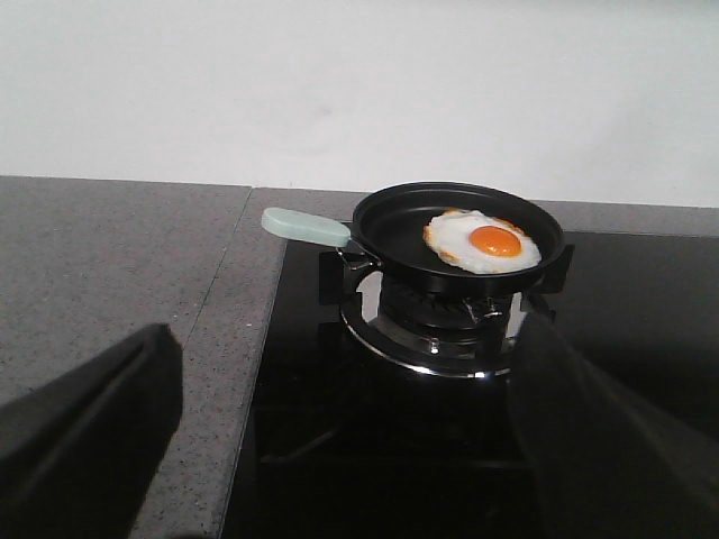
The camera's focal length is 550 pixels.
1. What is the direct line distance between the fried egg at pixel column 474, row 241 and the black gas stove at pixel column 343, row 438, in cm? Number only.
18.2
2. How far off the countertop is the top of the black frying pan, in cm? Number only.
11.7
